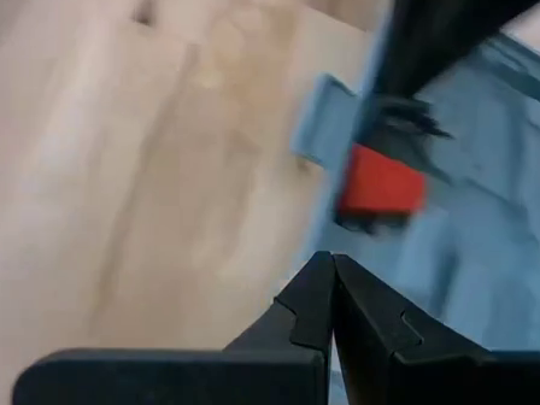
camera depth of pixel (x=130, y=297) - 0.152 m
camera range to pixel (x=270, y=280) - 0.166 m
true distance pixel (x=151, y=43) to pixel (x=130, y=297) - 0.111 m
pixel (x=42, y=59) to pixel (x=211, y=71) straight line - 0.069 m
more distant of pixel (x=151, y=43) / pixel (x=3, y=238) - pixel (x=151, y=43)
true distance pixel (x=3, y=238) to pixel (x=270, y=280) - 0.102 m
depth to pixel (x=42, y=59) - 0.167 m
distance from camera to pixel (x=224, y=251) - 0.165 m
